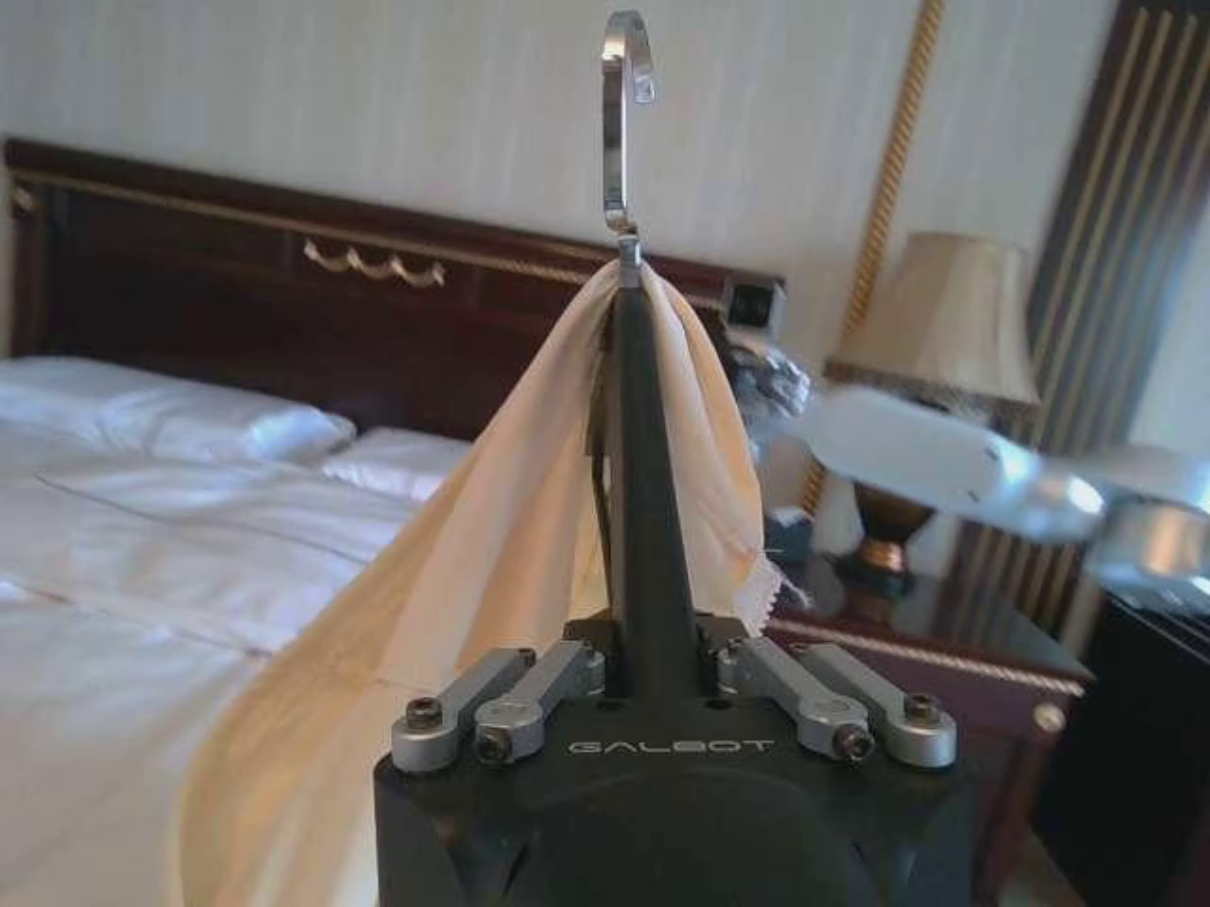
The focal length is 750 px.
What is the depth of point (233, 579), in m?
0.889
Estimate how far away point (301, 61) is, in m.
1.786
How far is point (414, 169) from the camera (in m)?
1.806
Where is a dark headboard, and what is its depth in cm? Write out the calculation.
Location: (161, 269)
Edge pixels: (274, 392), (310, 193)
Span in pixels = sqrt((310 - 274)**2 + (392 - 193)**2) = 202 px
True span ~ 50.1 cm
Depth = focal length * true span / span in pixels = 750 * 50.1 / 202 = 186.0 cm
